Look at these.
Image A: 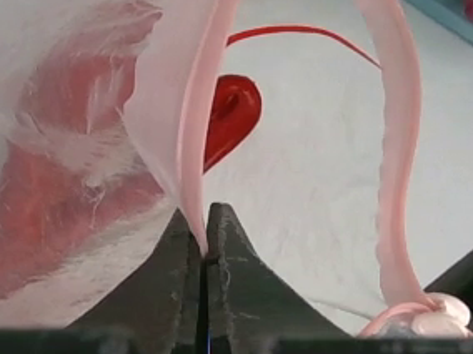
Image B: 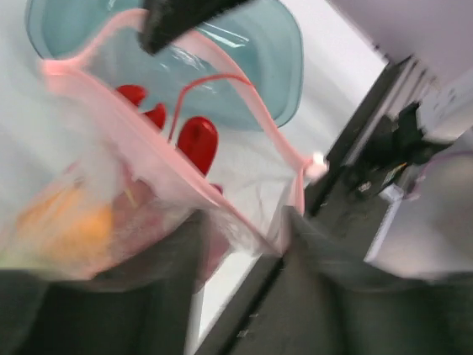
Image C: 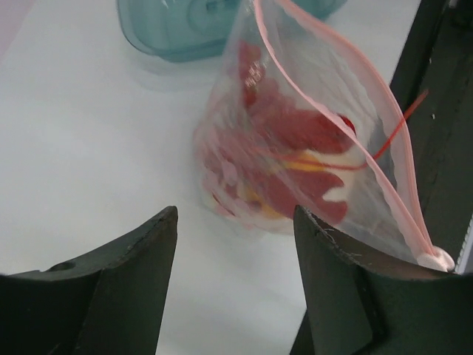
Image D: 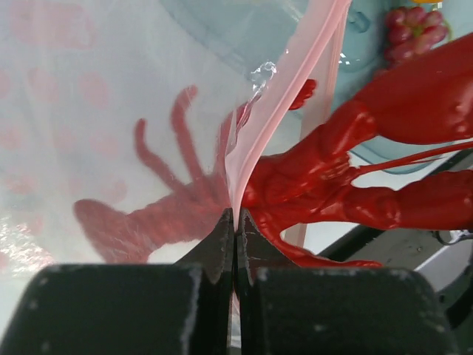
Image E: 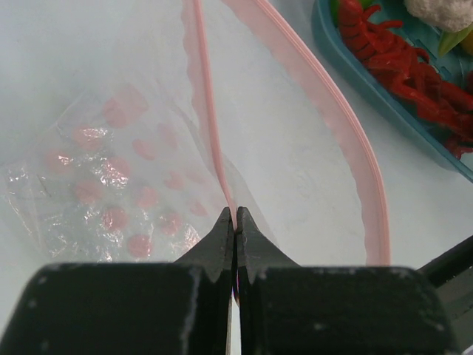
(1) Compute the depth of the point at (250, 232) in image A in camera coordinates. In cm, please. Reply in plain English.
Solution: Looks like 41.9 centimeters.
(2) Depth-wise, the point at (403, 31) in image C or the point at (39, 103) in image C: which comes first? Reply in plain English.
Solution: Should be the point at (403, 31) in image C.
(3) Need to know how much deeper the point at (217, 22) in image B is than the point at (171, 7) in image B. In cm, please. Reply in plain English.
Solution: Roughly 36.7 centimeters farther from the camera.
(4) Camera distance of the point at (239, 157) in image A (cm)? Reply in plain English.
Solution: It's roughly 40.7 centimeters from the lens.
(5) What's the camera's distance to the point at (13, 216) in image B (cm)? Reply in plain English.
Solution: It's about 38.5 centimeters away.
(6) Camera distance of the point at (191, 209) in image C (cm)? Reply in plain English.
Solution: About 45.4 centimeters from the camera.
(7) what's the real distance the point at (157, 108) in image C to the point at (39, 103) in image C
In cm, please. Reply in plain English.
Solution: 23.7 centimeters or so.
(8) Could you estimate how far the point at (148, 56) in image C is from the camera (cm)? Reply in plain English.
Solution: Roughly 52.0 centimeters from the viewpoint.
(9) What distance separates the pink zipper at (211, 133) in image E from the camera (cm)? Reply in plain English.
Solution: I'd estimate 33.3 centimeters.
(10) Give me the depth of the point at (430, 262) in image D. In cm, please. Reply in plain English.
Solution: Approximately 50.5 centimeters.
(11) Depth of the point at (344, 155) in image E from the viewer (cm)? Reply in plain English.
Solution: Roughly 37.2 centimeters.
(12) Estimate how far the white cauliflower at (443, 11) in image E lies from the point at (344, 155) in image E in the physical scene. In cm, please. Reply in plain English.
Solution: Roughly 18.9 centimeters.
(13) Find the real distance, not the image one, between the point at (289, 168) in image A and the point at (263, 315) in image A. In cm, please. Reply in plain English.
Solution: Approximately 33.6 centimeters.
